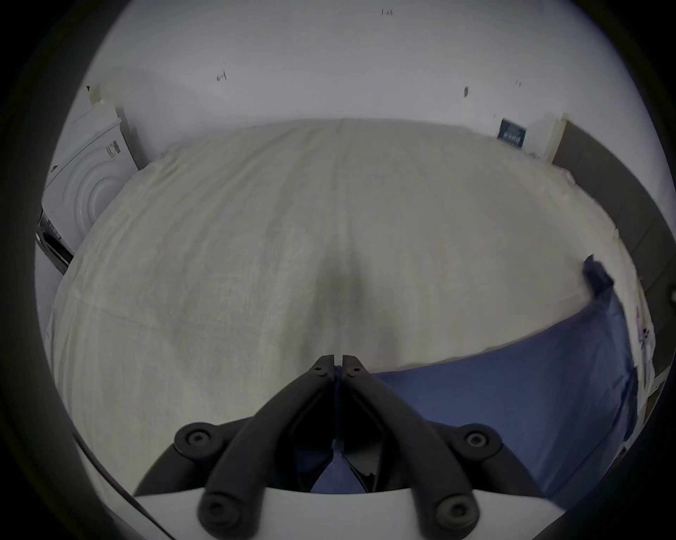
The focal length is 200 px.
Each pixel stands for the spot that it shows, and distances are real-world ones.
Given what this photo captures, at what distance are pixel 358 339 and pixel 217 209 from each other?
0.855 ft

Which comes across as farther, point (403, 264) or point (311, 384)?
point (403, 264)

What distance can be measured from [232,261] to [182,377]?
0.419 feet

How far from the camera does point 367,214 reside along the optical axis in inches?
8.81

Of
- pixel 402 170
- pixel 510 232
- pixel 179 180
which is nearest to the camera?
pixel 510 232

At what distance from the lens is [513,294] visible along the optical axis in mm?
161

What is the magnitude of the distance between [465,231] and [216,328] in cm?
29.1

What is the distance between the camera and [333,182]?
0.879 ft

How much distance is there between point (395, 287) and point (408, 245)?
0.176 feet

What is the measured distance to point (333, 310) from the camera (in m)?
0.161

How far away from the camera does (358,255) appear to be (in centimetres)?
19.1

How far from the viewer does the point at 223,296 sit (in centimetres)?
16.9

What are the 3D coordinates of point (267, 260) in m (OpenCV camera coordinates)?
(-0.071, -0.010, 0.190)

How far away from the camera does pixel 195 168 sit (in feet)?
1.214

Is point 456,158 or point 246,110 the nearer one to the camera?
point 456,158

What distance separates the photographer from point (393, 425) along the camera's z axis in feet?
0.168

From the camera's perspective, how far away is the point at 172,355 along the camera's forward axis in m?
0.134

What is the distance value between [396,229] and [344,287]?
0.093 m

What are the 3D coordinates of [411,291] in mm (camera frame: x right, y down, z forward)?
(64, 18, 168)

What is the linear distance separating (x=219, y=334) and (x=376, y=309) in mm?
137

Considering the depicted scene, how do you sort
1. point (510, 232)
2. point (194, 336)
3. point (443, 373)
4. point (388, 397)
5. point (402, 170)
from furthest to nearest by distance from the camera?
1. point (402, 170)
2. point (510, 232)
3. point (194, 336)
4. point (443, 373)
5. point (388, 397)

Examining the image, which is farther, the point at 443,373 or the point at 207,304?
the point at 207,304

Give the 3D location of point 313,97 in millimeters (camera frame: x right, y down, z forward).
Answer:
(-96, -662, 566)
